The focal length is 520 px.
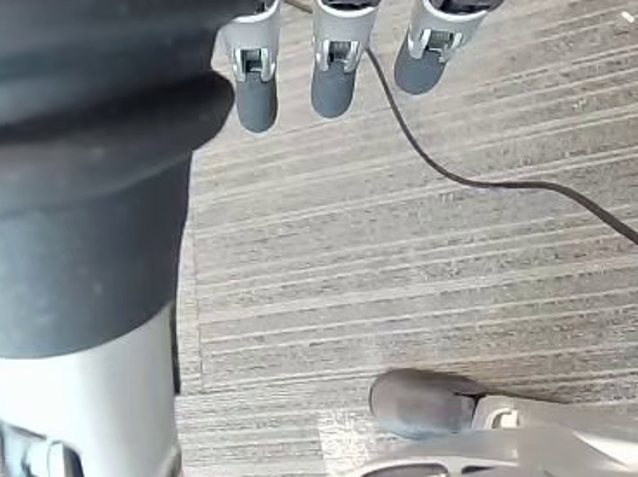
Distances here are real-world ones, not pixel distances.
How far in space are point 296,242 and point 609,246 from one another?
1.110 feet

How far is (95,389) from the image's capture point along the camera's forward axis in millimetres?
64

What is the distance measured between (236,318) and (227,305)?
21 mm

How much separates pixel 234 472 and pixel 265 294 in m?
0.22

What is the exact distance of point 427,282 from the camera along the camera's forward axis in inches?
25.79

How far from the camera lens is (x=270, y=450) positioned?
64.4 cm

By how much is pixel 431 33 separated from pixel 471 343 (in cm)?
54.0

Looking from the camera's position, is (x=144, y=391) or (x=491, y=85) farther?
(x=491, y=85)

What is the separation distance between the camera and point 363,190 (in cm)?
67.3

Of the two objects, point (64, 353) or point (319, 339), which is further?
point (319, 339)

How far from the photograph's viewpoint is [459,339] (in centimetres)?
64.6

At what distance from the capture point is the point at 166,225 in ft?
0.21

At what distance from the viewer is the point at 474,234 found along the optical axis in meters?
0.66

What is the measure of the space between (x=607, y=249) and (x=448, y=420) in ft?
0.86

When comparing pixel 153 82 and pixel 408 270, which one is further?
pixel 408 270

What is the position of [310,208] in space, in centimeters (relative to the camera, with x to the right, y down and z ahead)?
(-1.1, -3.8, 67.6)

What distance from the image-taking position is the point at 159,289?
0.07 meters

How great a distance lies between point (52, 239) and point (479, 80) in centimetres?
68.3

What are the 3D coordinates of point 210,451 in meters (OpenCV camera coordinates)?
(-0.135, 0.264, 0.649)

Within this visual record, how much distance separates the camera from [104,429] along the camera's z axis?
0.07 meters

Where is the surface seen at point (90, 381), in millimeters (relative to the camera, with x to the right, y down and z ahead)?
(-29, 18, 63)
